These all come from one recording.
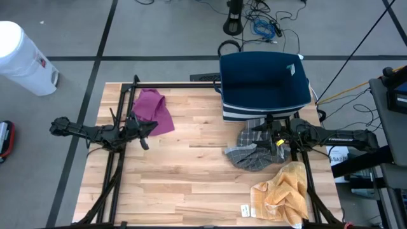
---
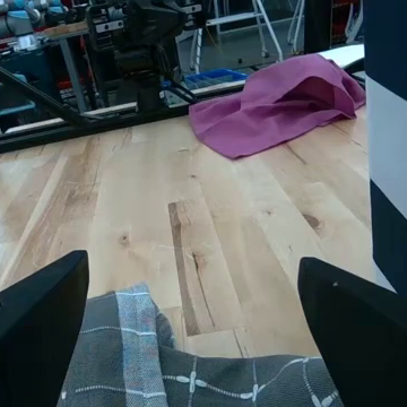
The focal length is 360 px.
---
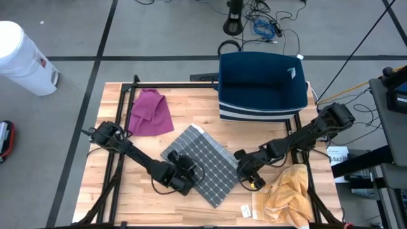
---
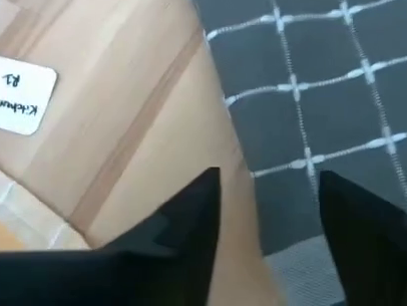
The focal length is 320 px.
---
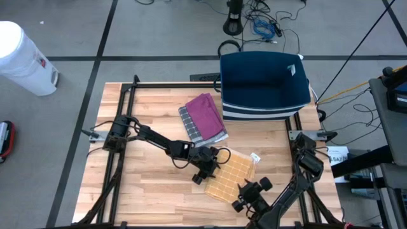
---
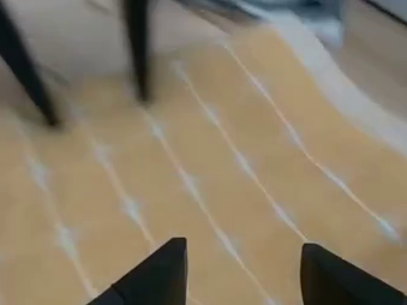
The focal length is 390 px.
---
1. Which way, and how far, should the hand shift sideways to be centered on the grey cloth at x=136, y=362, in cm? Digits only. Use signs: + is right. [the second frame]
-2.5
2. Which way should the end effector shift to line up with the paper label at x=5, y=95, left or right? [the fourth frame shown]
left
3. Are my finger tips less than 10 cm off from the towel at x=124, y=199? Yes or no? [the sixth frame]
yes
